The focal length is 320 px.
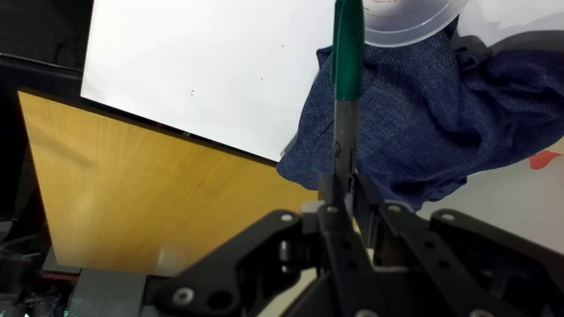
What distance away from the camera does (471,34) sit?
400 mm

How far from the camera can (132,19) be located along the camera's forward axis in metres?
0.392

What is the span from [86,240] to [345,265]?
166.7 centimetres

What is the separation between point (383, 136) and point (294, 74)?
0.533 ft

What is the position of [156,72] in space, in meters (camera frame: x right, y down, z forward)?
(-0.189, -0.128, 0.475)

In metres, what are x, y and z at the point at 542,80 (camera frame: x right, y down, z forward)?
(0.290, -0.090, 0.366)

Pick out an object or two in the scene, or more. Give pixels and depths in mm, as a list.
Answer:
- cup (409, 28): 283 mm
- pen (348, 75): 154 mm

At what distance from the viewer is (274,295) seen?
0.377 ft

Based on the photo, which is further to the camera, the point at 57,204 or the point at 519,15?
the point at 57,204

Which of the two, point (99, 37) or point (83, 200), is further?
point (83, 200)

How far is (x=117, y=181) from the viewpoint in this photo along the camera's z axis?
84.3 cm

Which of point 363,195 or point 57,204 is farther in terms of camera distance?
point 57,204

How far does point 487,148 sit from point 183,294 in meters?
0.505

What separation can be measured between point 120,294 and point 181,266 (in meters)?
2.939

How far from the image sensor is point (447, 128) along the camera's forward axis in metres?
0.448

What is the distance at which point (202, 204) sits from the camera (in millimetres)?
982

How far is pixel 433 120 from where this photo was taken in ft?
1.439

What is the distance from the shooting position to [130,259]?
1.831m
